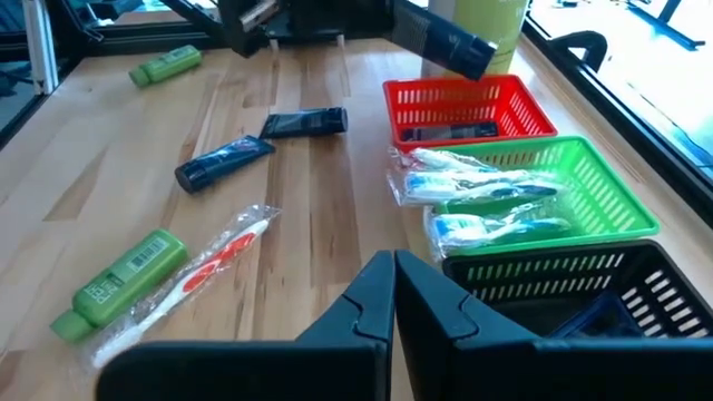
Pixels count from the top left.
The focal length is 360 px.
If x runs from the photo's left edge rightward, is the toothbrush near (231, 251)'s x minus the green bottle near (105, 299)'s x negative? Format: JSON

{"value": "no"}

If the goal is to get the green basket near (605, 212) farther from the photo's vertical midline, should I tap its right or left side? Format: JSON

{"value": "left"}

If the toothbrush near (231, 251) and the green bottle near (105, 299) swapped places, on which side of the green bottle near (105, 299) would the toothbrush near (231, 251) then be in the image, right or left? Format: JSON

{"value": "left"}

